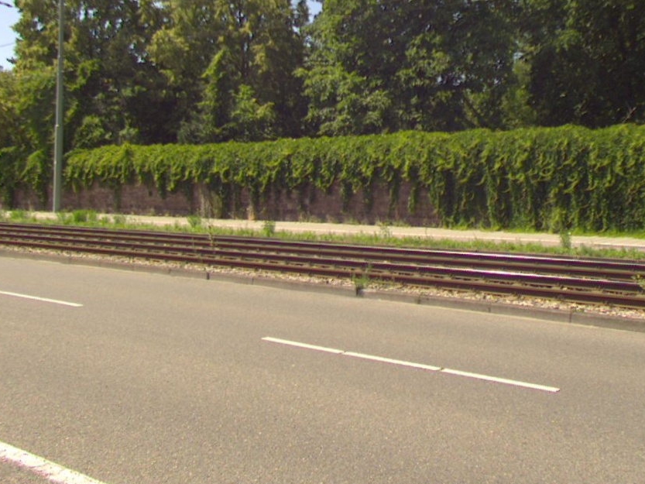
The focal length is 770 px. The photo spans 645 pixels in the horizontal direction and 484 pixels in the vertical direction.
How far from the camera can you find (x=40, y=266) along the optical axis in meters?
14.7

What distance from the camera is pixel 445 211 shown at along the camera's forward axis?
2370 cm

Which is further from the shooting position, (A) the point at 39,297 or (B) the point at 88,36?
(B) the point at 88,36

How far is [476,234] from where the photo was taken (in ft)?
70.9

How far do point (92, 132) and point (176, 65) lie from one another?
5.25 metres

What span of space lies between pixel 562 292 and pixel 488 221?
1272 cm

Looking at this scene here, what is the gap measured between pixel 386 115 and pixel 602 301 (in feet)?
56.6

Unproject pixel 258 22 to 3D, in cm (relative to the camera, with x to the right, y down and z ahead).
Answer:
(-340, -1127, 4014)

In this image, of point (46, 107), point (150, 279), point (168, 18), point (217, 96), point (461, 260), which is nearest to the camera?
point (150, 279)

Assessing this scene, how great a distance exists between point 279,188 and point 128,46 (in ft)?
53.7

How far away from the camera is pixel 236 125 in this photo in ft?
108

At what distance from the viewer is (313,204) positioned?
27375 millimetres

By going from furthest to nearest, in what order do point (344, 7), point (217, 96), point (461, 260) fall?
point (217, 96), point (344, 7), point (461, 260)

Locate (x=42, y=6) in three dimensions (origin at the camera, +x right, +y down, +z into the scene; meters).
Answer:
(-16.11, -13.15, 43.48)

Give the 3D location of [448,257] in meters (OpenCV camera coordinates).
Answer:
(2.74, 0.31, 16.88)

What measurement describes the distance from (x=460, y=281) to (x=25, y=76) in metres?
32.5

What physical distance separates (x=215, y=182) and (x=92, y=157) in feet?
27.9

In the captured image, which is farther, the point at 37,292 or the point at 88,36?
the point at 88,36

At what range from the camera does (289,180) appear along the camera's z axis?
27743 millimetres

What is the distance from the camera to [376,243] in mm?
19115

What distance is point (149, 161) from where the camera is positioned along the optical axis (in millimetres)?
32578

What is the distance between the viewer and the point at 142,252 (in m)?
18.7

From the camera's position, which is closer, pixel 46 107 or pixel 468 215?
pixel 468 215
